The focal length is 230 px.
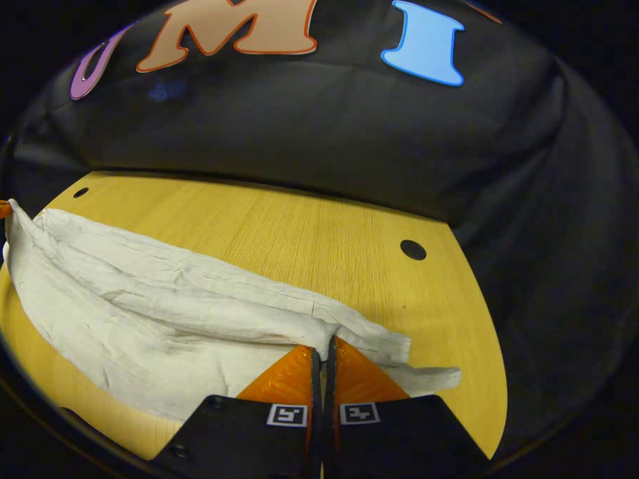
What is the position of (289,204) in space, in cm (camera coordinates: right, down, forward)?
(-6.3, -8.3, 47.7)

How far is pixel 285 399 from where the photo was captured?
73 mm

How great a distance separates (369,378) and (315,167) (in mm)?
441

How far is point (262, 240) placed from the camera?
0.371 metres

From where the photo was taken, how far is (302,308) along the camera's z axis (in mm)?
253

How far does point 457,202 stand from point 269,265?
0.494 meters

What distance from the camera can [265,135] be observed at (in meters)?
0.400

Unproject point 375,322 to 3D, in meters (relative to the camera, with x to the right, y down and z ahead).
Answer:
(0.074, 0.124, 0.276)

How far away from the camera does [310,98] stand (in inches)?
13.60

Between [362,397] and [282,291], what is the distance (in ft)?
0.677

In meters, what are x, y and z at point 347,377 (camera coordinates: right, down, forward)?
(0.014, 0.077, 0.093)

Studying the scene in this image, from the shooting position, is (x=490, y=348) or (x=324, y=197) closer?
(x=490, y=348)

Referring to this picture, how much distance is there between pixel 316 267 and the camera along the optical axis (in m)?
0.344

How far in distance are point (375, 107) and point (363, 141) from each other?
8.4 cm

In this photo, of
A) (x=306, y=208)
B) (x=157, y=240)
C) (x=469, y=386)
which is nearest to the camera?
(x=469, y=386)

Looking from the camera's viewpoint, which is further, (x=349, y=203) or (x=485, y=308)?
(x=349, y=203)

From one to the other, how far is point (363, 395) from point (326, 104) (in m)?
0.455

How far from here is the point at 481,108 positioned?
32.3 cm

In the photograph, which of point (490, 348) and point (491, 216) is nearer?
point (490, 348)

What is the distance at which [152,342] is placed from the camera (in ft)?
0.533

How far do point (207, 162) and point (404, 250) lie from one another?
475 millimetres

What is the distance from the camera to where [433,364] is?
0.746 feet

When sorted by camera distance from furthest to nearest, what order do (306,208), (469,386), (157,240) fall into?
(306,208) > (157,240) > (469,386)
